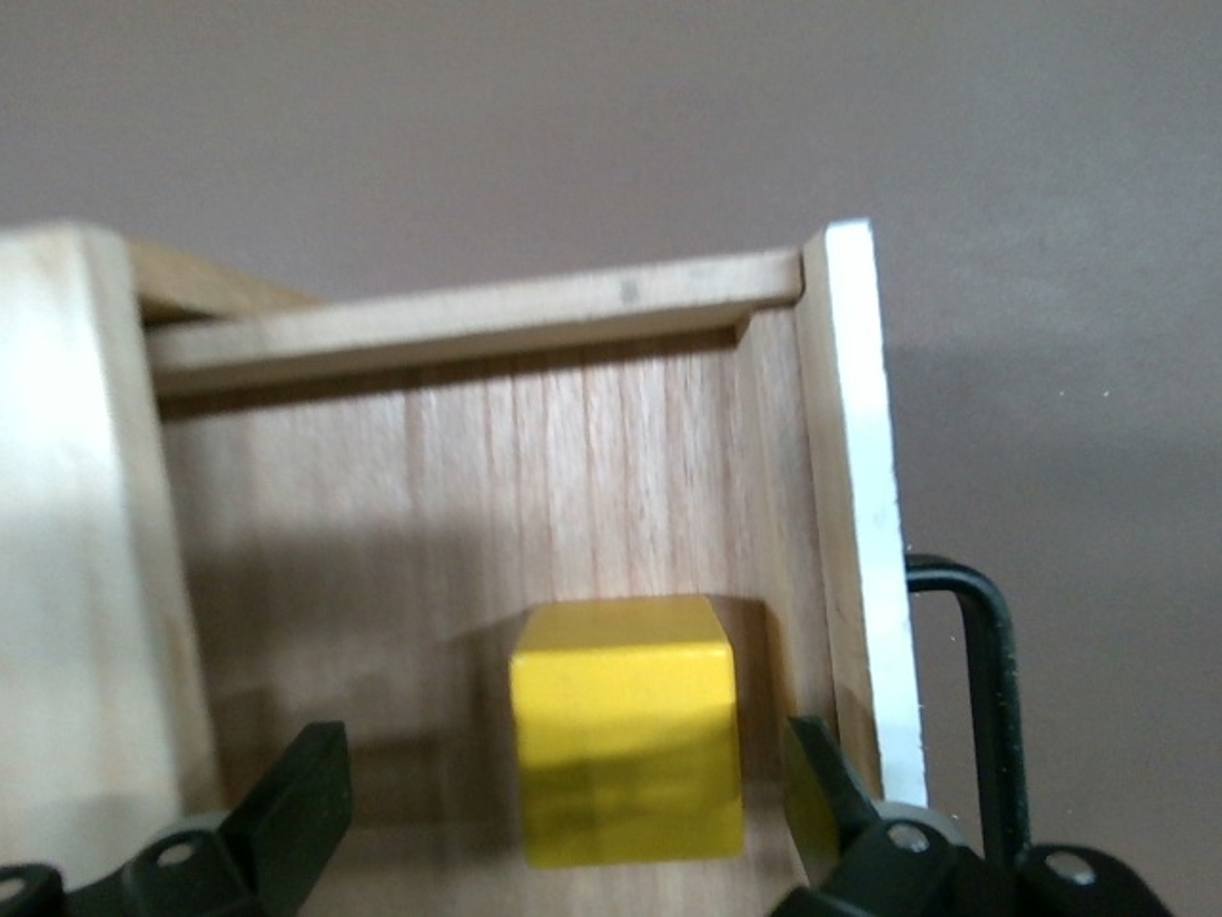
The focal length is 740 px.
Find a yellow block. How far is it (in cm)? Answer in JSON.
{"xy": [627, 751], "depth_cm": 15.3}
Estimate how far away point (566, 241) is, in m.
0.329
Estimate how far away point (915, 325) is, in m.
0.319
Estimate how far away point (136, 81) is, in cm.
33.9
